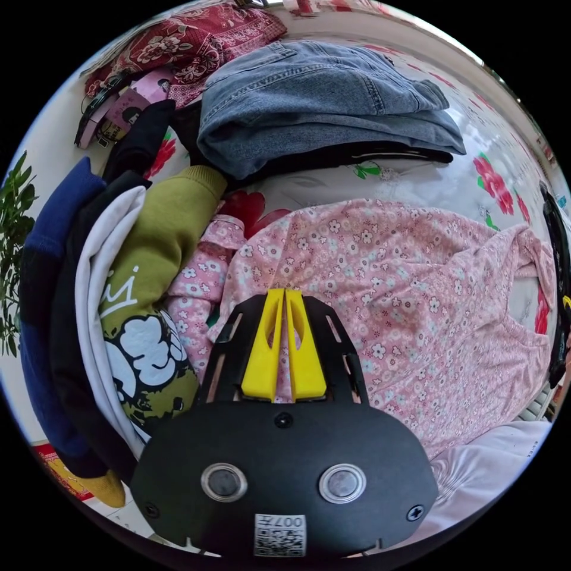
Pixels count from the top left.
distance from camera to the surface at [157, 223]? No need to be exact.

Around 8 centimeters.

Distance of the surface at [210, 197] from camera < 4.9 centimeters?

No.

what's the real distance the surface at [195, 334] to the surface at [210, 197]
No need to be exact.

Approximately 11 centimeters.

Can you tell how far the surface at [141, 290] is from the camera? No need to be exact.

Depth: 7 centimeters.

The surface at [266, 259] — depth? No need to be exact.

14 centimeters, roughly.

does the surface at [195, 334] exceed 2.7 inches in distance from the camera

Yes.

